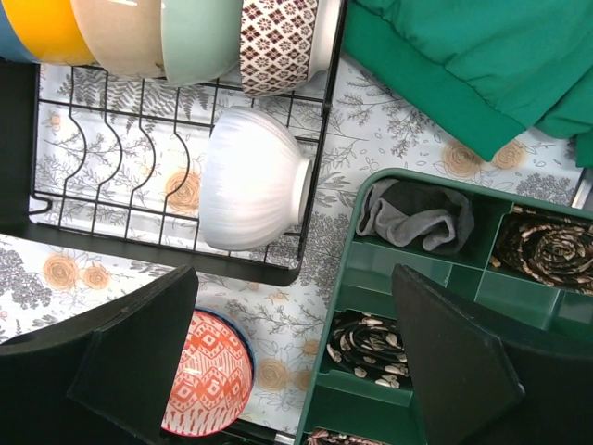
### How far away from the viewer does pixel 258,31 sit? Roughly is fine.
240 mm

### Taking depth into account, what's the distance between pixel 334,266 and pixel 56,64? Roughly is fine.
310 mm

### For this image, is the camera closer to pixel 56,64 or not, when compared with pixel 288,289? (Y/N)
Y

